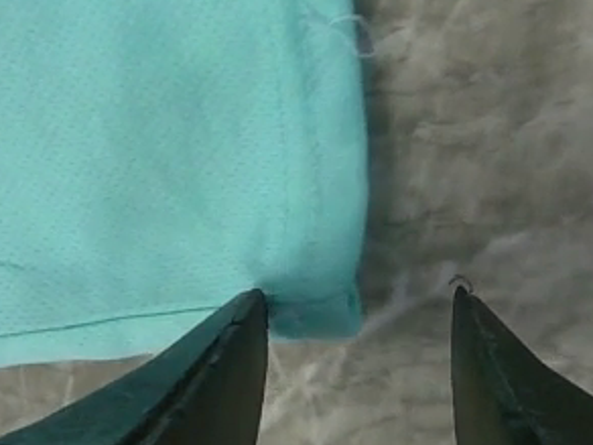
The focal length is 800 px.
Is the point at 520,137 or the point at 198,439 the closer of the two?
the point at 198,439

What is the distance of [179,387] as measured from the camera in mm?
99

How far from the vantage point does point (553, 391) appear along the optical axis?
3.70 inches

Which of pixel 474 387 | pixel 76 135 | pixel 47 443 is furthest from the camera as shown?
pixel 76 135

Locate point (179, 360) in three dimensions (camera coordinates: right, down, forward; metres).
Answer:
(-0.015, 0.018, 0.110)

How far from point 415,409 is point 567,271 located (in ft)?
0.150

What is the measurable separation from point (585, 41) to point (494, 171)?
1.11 inches

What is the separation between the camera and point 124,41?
5.63 inches

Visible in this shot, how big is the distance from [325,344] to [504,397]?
7.8 centimetres

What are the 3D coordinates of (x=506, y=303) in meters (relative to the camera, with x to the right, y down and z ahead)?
(0.042, 0.016, 0.157)

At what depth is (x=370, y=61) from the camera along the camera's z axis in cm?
13.9

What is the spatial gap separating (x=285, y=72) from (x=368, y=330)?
0.056 meters

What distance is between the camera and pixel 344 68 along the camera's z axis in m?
0.139

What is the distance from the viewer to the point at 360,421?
0.574 feet

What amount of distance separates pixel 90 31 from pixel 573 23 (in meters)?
0.083

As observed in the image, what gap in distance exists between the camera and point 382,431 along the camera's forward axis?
17.5 centimetres

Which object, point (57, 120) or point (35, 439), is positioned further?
point (57, 120)

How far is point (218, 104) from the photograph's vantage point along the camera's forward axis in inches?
5.74

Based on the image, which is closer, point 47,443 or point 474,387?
point 47,443

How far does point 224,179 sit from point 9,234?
46 mm

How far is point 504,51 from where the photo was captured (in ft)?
0.441

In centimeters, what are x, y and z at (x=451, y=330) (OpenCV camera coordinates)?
(3.0, 2.1, 15.3)

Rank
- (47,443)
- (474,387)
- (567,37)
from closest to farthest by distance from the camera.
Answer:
(47,443)
(474,387)
(567,37)
